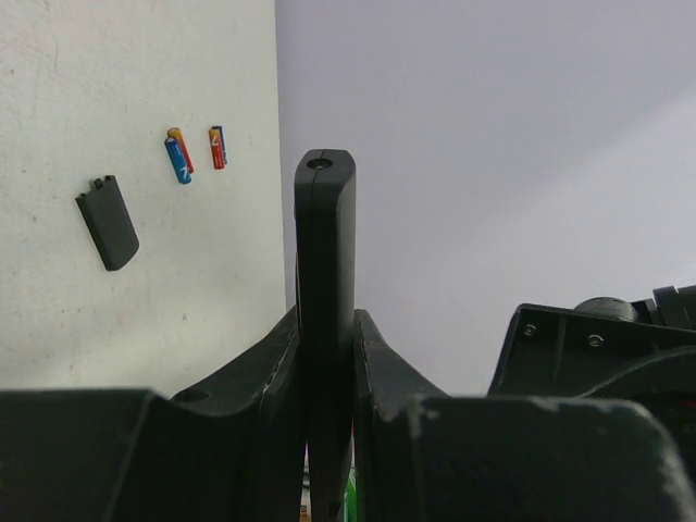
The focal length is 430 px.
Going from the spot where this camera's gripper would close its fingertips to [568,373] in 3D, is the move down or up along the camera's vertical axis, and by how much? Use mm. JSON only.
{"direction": "down", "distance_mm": 32}

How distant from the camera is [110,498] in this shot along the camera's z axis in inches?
1.28

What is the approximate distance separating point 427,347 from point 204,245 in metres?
0.538

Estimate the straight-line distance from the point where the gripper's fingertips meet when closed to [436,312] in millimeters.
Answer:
717

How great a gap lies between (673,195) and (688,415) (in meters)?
0.773

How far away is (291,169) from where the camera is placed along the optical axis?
82.3cm

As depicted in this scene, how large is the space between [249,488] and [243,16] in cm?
65.7

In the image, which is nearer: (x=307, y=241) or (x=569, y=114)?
(x=307, y=241)

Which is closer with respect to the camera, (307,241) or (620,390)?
(307,241)

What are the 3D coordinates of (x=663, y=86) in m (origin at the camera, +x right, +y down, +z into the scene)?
(0.572, -0.322, 0.760)

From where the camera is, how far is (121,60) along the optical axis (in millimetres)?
306

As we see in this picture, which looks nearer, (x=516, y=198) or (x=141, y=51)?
(x=141, y=51)

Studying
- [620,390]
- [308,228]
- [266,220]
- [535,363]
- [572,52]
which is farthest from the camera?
[572,52]

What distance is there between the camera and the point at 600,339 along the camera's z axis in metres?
0.202

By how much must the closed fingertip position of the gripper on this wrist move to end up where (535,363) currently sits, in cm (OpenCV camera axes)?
(9.4, 2.9, 5.0)

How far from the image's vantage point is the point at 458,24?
0.772m

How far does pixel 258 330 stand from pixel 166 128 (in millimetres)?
343

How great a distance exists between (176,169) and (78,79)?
0.126 meters

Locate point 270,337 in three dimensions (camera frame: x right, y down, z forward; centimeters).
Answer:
(-1.9, 1.8, 11.0)

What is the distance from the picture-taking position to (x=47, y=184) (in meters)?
0.236

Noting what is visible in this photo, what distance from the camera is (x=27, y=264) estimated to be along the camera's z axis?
0.728 ft

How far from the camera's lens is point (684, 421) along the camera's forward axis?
0.188 meters

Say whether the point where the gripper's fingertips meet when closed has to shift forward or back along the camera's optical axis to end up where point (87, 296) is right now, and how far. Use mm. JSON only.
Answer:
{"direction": "forward", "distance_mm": 117}

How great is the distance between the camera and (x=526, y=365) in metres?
0.198

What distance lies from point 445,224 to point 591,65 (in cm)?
38.4

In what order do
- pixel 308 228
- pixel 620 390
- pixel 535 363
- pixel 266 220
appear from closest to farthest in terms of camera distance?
1. pixel 308 228
2. pixel 620 390
3. pixel 535 363
4. pixel 266 220

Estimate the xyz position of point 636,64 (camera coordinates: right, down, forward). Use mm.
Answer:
(522, -361, 758)
